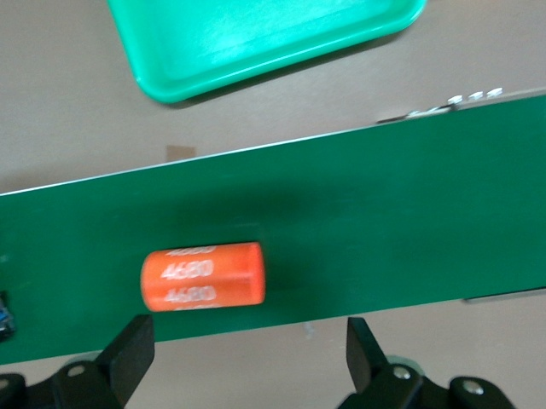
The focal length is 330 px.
Estimate the left/right move needed to align the gripper with the orange cylinder @ (203,274). Reply in plain English. Answer: Compared with the fingertips, the orange cylinder @ (203,274) sits off to the side by 1.5 inches left.
I need the approach-axis distance from the fingertips to the orange cylinder @ (203,274). Reply in plain English. Answer: Moving straight along its axis, the tool tip reaches the level of the orange cylinder @ (203,274) after 2.4 inches.
Relative to the claw's center line in the wrist camera, how far up or down is the orange cylinder @ (203,274)? Reply in plain English. Answer: In the tool frame, the up-or-down offset from the tool line to the orange cylinder @ (203,274) is 0.2 inches up.
